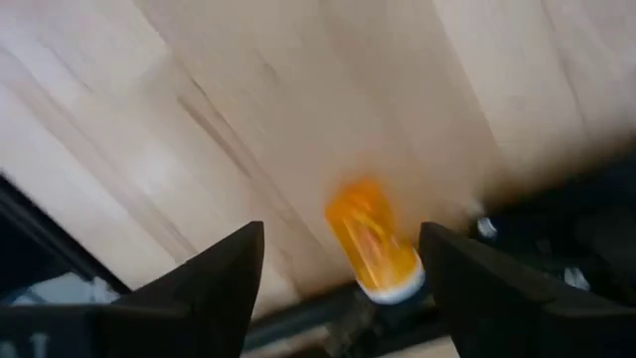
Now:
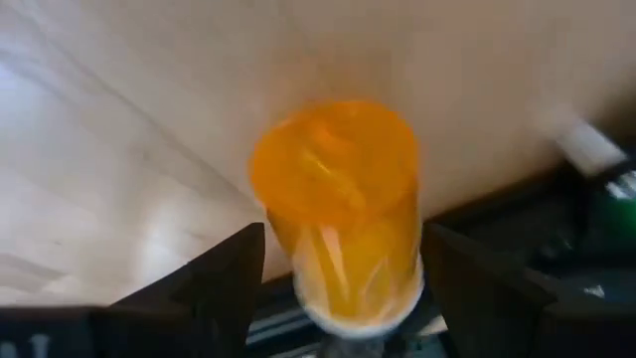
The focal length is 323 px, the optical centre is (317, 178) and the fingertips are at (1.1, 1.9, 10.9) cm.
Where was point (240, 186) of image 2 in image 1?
[312, 229]
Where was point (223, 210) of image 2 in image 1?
[300, 238]
